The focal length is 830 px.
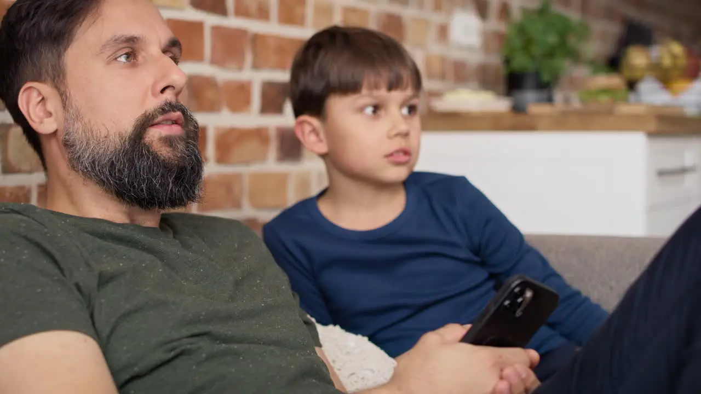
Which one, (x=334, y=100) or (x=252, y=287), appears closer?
(x=252, y=287)

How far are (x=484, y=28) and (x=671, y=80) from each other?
81 centimetres

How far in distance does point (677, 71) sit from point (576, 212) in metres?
1.21

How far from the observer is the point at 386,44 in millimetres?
1638

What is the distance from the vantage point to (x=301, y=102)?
168 cm

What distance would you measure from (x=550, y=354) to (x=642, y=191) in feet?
2.70

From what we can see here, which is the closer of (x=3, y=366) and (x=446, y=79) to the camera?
(x=3, y=366)

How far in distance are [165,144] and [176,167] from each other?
34mm

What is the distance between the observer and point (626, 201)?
7.19ft

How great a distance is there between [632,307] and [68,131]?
0.74m

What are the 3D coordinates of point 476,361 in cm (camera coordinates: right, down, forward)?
(19, 24, 123)

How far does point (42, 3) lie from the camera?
1129 millimetres

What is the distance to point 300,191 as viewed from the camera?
6.87 ft

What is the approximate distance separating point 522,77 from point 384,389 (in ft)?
5.97

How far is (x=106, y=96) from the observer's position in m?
1.10

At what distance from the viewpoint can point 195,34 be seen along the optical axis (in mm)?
1743

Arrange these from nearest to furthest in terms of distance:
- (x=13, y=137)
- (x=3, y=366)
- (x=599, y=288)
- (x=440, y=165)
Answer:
(x=3, y=366)
(x=13, y=137)
(x=599, y=288)
(x=440, y=165)

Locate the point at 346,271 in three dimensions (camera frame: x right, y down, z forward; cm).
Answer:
(-1, 14, 155)

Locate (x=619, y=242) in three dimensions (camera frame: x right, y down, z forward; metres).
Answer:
(0.53, 0.09, 1.64)

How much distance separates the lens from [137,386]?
0.94 m

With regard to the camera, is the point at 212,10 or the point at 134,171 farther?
the point at 212,10

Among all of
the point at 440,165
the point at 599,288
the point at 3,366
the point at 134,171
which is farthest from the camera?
the point at 440,165

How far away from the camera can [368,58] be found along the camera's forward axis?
5.21 ft
